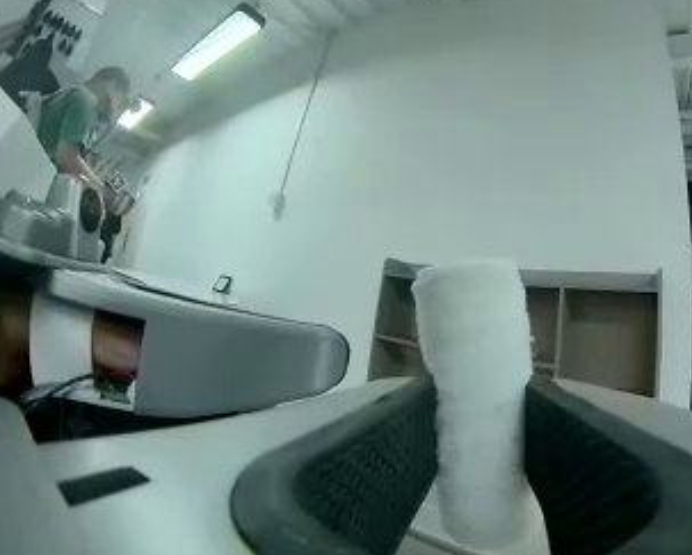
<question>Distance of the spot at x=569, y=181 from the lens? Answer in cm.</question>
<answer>89.2</answer>
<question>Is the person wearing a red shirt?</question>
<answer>No, the person's shirt is green.</answer>
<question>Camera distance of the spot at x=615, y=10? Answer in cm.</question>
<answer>78.9</answer>
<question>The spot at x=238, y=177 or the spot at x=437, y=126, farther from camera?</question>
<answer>spot at x=238, y=177</answer>
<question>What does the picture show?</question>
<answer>A gripper with two dark textured fingers holds a white roll in a room with a wooden shelf unit, grey equipment and a person in a green shirt in the background.</answer>
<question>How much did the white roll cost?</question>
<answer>I can't tell the white roll's price from the photo.</answer>
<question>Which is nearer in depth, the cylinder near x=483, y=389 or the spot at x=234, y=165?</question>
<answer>cylinder near x=483, y=389</answer>
